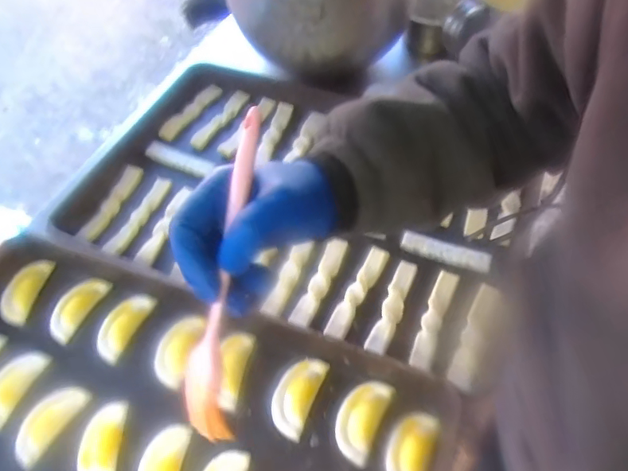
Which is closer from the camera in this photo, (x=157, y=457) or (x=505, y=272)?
(x=157, y=457)

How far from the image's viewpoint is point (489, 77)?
0.40 m

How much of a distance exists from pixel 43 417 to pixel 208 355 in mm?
335

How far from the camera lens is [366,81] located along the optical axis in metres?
0.83

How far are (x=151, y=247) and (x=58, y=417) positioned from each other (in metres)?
0.23

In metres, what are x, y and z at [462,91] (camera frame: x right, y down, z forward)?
(0.117, -0.113, 0.399)

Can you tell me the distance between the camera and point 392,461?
508 millimetres

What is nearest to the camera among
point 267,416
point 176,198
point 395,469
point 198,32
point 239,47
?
point 395,469

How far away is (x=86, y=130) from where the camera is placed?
2650 mm

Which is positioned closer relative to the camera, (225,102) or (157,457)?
(157,457)

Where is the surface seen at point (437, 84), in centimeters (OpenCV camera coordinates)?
(9.9, -12.1, 40.8)

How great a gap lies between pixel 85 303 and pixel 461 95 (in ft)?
1.61

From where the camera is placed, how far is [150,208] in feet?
2.34

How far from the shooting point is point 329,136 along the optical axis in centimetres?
38.0

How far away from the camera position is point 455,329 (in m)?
0.59

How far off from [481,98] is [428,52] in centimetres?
58.6

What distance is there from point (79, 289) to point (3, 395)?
0.450 feet

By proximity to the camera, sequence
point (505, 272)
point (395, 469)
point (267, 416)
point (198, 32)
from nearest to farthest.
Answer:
point (395, 469) → point (267, 416) → point (505, 272) → point (198, 32)

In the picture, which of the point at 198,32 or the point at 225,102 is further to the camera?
the point at 198,32

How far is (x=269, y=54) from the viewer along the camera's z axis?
32.35 inches

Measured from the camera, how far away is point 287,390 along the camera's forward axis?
1.804 feet

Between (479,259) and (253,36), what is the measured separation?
0.49 meters

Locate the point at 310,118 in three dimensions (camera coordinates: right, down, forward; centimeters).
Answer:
(-0.6, -18.3, 80.1)
